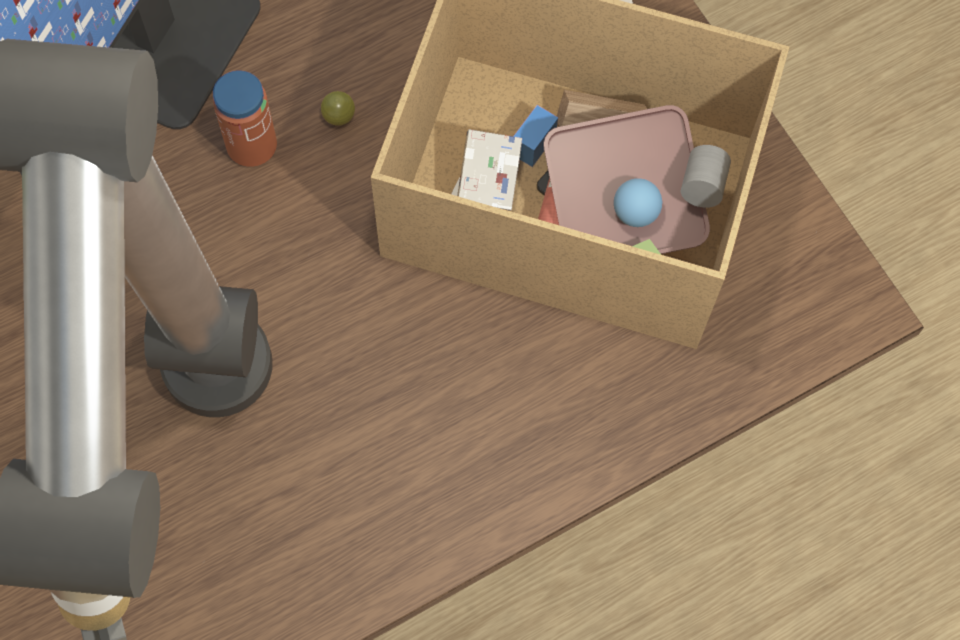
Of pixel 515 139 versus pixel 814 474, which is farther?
pixel 814 474

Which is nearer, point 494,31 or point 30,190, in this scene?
point 30,190

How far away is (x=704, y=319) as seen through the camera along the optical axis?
185.1 centimetres

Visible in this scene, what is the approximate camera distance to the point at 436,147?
203.0 cm

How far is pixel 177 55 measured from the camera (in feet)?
6.776

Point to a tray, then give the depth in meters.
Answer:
[617, 160], 1.917 meters

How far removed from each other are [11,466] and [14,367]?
713 mm

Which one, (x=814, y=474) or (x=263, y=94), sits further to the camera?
(x=814, y=474)

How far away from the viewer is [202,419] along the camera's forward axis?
1.903m

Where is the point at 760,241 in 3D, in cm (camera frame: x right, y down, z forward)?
(34.5, -9.7, 199.2)

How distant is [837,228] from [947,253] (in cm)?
107.5

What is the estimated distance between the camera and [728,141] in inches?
80.21

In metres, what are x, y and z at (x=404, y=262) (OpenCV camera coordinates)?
(-0.092, -0.070, 1.974)

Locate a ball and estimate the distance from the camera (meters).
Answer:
(637,202), 1.856 meters

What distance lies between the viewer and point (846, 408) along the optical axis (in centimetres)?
287.9

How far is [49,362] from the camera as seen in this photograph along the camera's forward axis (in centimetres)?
120.8

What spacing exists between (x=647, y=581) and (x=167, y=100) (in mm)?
1228

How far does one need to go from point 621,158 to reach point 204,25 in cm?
57.9

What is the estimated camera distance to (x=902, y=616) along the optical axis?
9.014ft
